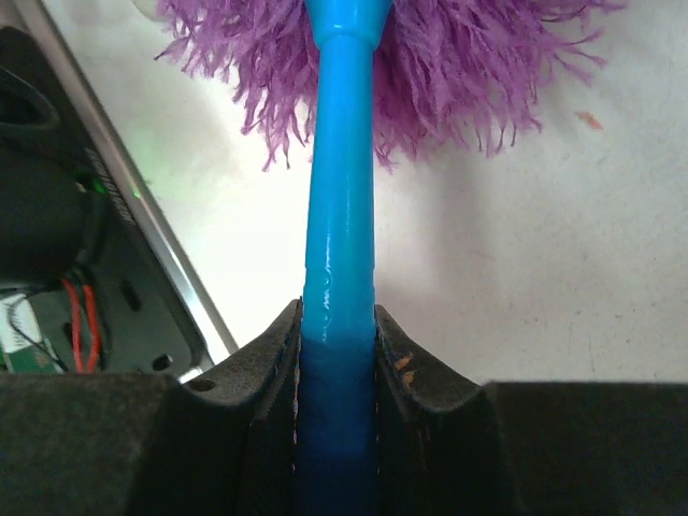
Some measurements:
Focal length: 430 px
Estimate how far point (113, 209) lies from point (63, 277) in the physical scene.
4.1 centimeters
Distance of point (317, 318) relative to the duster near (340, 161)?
4.4 centimeters
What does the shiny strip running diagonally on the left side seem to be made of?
It seems to be made of metal.
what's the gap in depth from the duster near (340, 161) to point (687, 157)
3.6 centimeters
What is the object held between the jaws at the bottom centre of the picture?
It is a duster with a blue handle and a fluffy purple head.
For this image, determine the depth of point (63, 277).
20.2 centimeters
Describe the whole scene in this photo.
Dark gripper jaws at the bottom hold a glossy blue handle that leads up to a fluffy purple head, above a pale, slightly speckled surface. On the left, beyond a shiny diagonal edge, there is dark equipment with red and black wires.
